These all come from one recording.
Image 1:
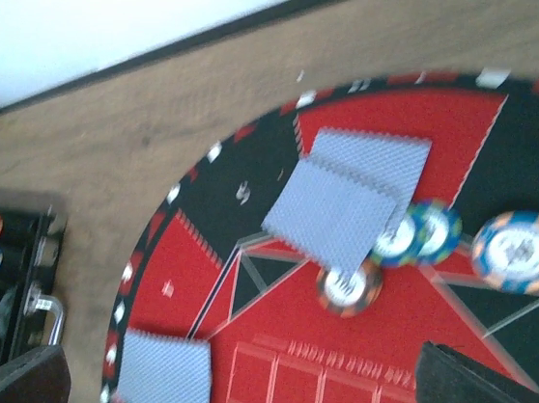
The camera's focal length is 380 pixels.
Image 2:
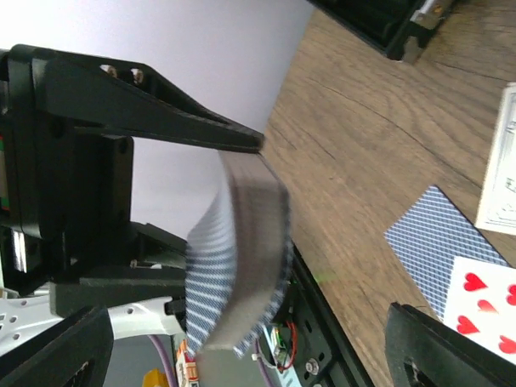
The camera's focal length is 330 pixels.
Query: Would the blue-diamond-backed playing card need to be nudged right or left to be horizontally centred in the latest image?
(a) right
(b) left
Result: (b) left
